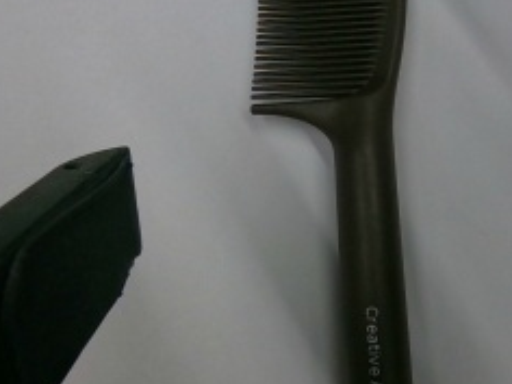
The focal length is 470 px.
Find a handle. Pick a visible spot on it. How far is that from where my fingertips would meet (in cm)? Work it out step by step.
Where the fingertips would meet: pixel (361, 161), depth ~ 11.2 cm
Handle: pixel (365, 165), depth ~ 13.9 cm
Ahead = object depth - fingertip depth = 13.9 - 11.2 = 2.7 cm
Right of the fingertips ~ 0.3 cm
Down from the fingertips ~ 0.3 cm
Distance = sqrt(ahead**2 + right**2 + down**2) = sqrt(2.7**2 + 0.3**2 + 0.3**2) = 2.7 cm
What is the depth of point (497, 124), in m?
0.158
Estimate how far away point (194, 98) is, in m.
0.158
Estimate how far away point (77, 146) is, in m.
0.154
